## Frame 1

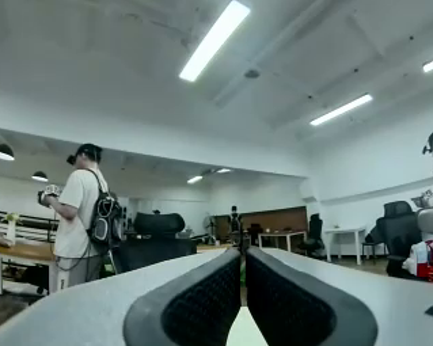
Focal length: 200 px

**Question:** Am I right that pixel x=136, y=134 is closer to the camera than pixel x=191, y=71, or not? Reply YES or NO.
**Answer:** NO

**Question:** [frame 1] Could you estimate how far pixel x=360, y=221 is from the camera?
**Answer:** 3.84 meters

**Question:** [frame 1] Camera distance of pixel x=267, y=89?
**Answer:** 3.51 meters

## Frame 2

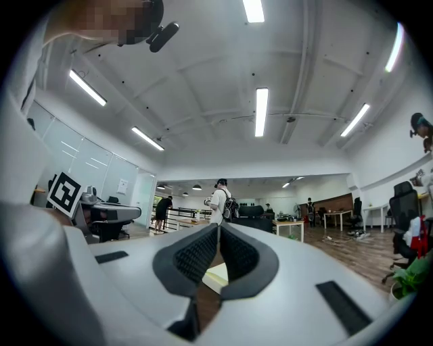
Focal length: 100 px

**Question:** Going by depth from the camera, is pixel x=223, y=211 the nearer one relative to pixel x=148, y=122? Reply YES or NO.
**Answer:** YES

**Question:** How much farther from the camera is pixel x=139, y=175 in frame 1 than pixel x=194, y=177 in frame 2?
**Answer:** 1.28 meters

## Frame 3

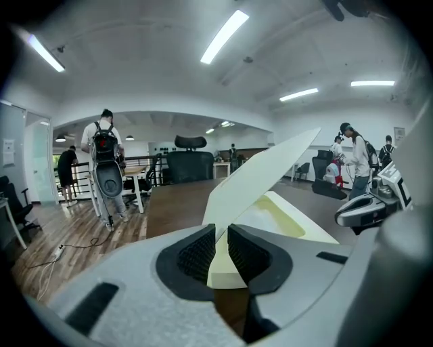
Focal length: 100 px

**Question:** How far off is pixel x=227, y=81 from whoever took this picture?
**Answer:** 2.51 meters

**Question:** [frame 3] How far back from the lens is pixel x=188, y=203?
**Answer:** 0.43 meters

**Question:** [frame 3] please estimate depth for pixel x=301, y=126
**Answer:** 3.14 meters

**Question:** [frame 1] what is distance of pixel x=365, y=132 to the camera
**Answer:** 3.67 meters

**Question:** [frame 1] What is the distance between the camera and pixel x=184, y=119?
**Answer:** 3.55 meters

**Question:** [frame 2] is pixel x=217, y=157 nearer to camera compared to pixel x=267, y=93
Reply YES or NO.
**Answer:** NO

